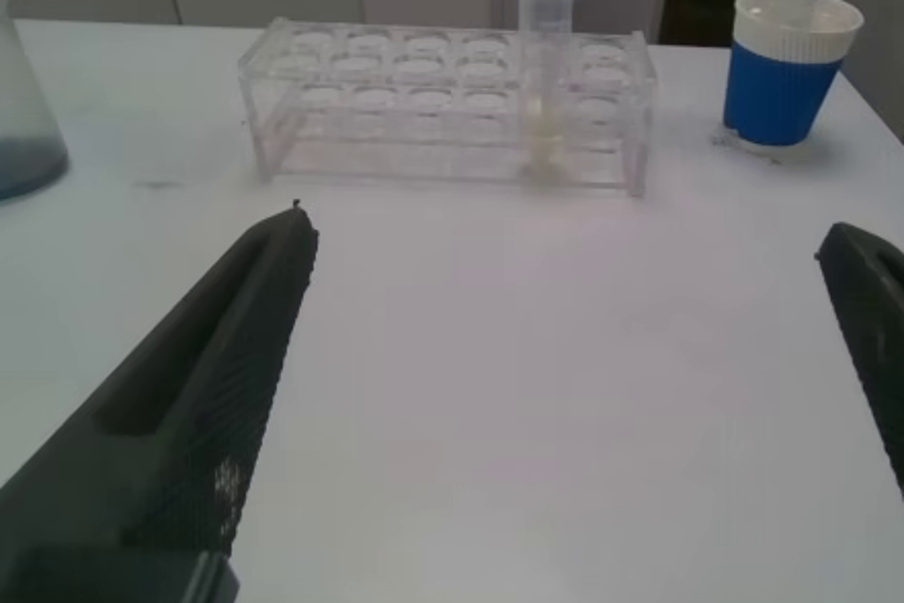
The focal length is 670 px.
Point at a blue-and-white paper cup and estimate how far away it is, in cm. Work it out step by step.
Pixel: (796, 25)
Endpoints: (729, 62), (835, 74)
Span in pixels = √((835 - 729)² + (74 - 62)²) = 107 px
Actual span ≈ 6.5 cm
Distance from the camera = focal length × actual span / span in pixels = 670 × 6.5 / 107 = 40.7 cm
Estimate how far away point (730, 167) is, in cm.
44.4
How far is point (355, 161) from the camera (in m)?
0.423
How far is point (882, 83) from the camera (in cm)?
155.6
